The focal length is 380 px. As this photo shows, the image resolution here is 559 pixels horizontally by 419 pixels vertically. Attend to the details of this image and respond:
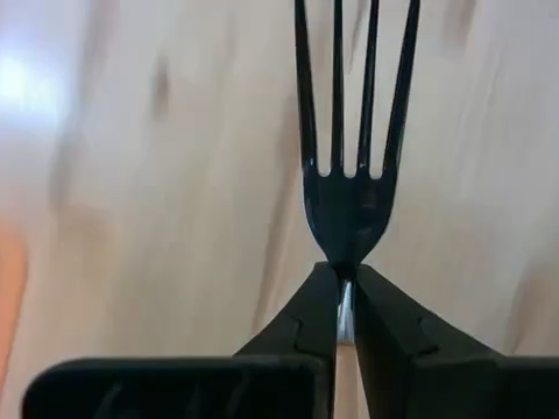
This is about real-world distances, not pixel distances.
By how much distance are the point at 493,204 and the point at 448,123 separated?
0.117 feet

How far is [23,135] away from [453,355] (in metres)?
0.216

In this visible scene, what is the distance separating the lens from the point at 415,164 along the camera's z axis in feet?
0.484

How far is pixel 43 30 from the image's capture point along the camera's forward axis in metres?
0.191

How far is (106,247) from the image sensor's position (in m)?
0.185

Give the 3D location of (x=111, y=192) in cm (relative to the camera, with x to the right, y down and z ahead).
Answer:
(-7.9, -0.8, 18.4)

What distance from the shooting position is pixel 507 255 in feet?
0.456

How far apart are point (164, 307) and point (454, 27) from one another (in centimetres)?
17.2

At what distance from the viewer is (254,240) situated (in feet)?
0.544

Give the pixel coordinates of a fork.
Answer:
(340, 175)

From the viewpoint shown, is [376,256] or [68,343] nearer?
[376,256]

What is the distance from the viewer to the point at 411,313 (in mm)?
71

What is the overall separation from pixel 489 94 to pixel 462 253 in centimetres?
6.2

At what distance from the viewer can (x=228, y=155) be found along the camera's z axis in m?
0.168

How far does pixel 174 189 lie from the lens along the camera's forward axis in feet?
0.575

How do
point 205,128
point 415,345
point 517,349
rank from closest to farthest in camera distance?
point 415,345
point 517,349
point 205,128

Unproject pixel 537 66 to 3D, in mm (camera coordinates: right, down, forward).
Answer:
(98, -54, 135)
